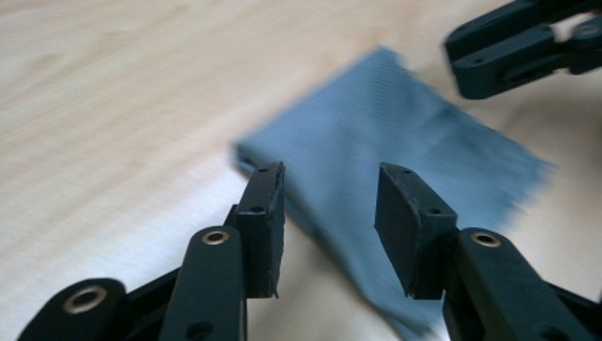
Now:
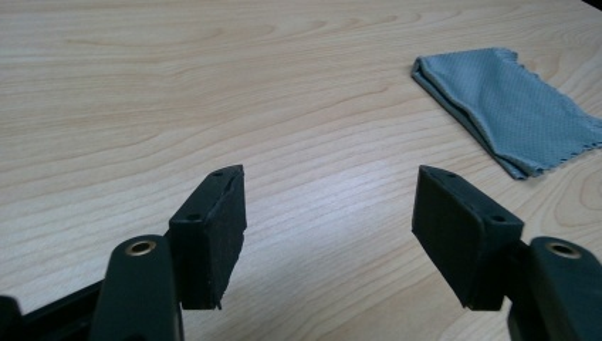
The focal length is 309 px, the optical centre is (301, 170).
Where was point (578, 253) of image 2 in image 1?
on the gripper
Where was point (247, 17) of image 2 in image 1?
out of view
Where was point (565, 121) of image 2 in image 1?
[412, 129]
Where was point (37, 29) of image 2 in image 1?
out of view
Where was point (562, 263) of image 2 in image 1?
on the gripper
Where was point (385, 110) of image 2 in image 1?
[130, 211]
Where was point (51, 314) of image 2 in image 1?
on the gripper
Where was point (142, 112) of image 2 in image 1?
out of view
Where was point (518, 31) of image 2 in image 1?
out of view
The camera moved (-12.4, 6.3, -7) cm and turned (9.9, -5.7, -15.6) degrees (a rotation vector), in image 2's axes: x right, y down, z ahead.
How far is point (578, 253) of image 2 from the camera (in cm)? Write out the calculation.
In image 1: it moves with the camera, so can't triangulate
Depth ≈ 6.1 cm
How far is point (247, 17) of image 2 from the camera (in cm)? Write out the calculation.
In image 1: out of view, so can't triangulate
Depth ≈ 25.2 cm
